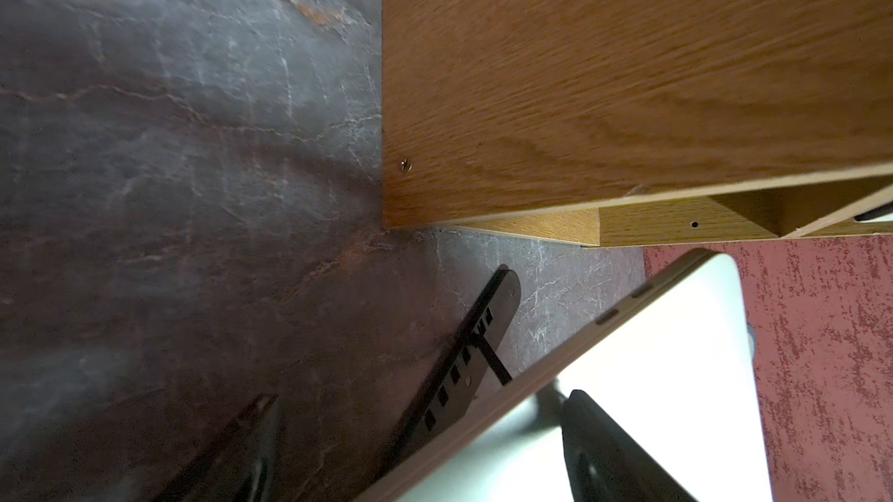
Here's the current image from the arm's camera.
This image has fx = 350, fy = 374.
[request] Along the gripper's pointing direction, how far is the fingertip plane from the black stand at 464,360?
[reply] 3.3 in
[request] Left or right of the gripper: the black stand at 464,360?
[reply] right
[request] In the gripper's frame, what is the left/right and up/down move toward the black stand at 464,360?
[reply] 1.0 in right, then 3.0 in down
